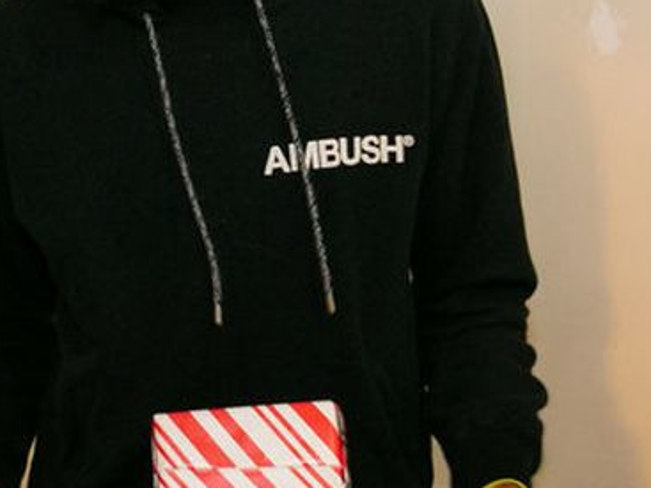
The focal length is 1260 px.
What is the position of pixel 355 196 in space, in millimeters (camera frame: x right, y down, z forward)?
(31, -51, 1311)

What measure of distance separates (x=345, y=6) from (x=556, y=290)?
0.94 metres

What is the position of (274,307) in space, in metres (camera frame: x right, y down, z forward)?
(-0.05, 0.06, 1.30)

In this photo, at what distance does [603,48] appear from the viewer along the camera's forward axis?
6.50 ft

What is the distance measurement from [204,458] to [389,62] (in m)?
0.50

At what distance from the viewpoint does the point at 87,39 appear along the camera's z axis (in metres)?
1.36

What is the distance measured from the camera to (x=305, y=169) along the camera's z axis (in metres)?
1.30

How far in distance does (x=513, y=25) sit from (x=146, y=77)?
1030mm

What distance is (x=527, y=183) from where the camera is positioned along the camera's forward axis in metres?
2.18

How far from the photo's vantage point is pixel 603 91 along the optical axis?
1.99 m

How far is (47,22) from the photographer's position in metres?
1.40

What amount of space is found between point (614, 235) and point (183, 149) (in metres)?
0.92

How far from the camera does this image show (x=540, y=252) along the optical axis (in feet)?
7.13

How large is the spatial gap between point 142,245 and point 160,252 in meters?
0.02

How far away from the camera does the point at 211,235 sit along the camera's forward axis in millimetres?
1301

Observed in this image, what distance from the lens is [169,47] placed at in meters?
1.33

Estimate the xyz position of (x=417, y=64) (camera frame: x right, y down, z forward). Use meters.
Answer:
(0.10, -0.19, 1.34)

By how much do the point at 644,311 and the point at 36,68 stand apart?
104cm
